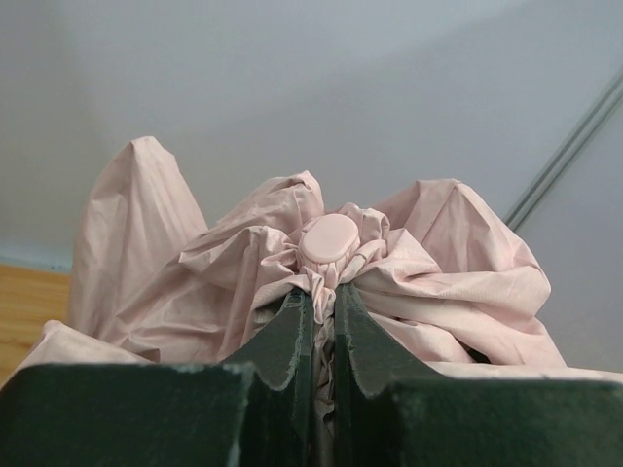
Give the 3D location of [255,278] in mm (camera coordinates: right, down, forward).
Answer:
(-19, 16, 146)

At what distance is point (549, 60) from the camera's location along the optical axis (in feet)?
2.266

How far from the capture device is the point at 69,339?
14.7cm

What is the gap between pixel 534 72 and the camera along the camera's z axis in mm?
695

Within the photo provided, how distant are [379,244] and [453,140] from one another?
63.7 centimetres

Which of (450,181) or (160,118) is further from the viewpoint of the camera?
(160,118)

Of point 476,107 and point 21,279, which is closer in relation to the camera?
point 21,279

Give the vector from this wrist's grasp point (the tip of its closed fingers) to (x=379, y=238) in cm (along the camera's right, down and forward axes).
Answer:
(2.0, -1.7, 0.2)

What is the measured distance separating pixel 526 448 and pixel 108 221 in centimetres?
21.9

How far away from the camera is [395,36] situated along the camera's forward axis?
588 mm

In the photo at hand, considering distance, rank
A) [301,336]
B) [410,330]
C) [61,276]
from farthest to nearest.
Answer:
[61,276], [410,330], [301,336]

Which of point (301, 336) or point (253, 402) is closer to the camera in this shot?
point (253, 402)

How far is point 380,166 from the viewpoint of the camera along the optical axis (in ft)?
2.307

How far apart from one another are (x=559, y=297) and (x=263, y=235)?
2.621 feet

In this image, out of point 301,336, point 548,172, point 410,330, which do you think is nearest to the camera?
point 301,336

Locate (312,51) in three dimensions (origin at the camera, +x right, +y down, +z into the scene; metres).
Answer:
(0.002, -0.245, 0.565)

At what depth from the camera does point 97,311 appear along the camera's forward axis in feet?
0.667

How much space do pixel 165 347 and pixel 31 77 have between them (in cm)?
46.6

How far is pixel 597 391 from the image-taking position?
0.105ft

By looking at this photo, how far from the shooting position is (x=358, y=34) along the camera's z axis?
1.873ft

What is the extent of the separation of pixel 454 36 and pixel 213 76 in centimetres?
35.6

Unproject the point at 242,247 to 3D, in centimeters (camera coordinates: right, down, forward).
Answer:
(-2.5, 0.5, 15.3)

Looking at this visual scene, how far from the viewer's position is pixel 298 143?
0.632 m

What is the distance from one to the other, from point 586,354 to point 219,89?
0.734 meters

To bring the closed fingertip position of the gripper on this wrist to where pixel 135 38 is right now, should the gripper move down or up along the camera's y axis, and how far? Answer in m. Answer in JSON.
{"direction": "up", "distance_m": 0.245}

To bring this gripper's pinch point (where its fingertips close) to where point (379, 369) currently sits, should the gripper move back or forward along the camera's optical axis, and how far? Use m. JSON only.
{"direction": "back", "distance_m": 0.074}

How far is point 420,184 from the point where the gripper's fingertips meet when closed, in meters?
0.084
